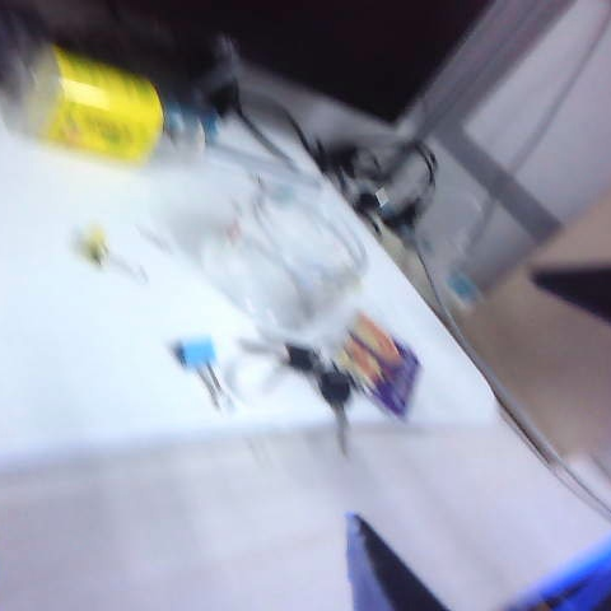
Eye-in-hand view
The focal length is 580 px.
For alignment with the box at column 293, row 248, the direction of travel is right.
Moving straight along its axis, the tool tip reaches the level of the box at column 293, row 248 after 30.8 cm.
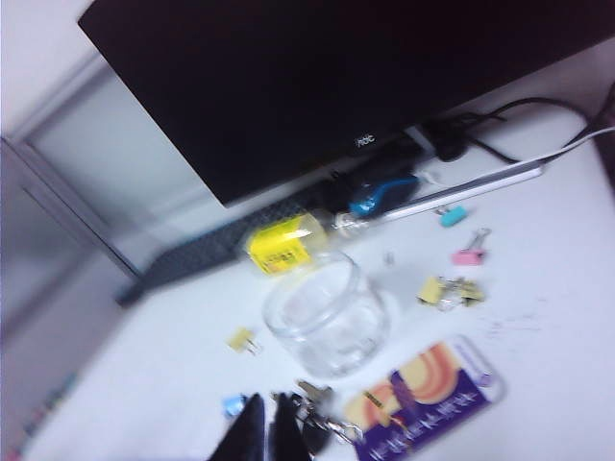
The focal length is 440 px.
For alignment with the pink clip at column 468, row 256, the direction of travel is right.
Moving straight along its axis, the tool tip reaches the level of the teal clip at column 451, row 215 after 33.8 cm.
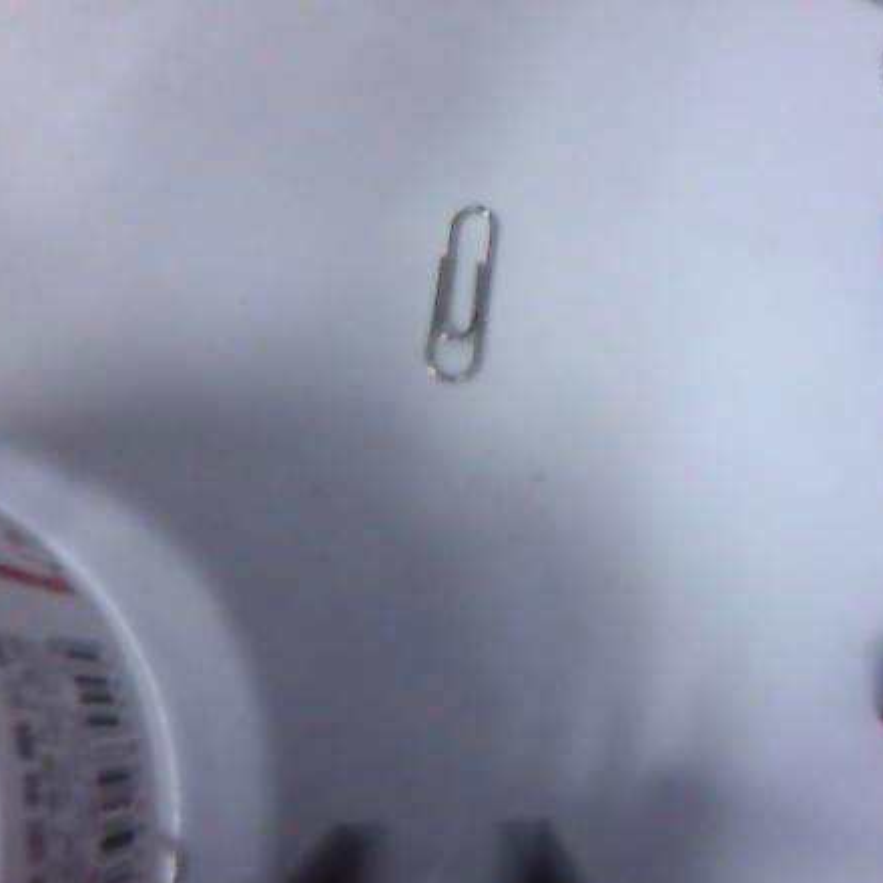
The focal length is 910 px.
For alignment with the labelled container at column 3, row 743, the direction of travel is left.
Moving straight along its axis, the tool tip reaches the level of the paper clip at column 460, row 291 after 6.9 cm.
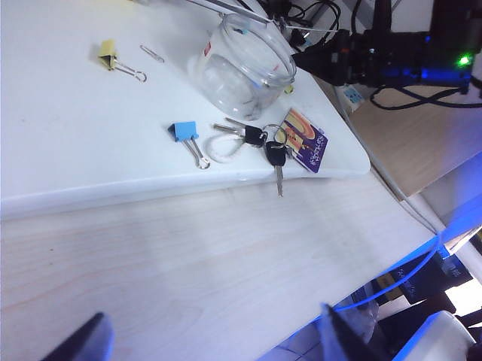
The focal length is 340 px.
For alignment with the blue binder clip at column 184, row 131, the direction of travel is left.
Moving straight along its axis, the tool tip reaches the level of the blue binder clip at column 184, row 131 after 22.8 cm.
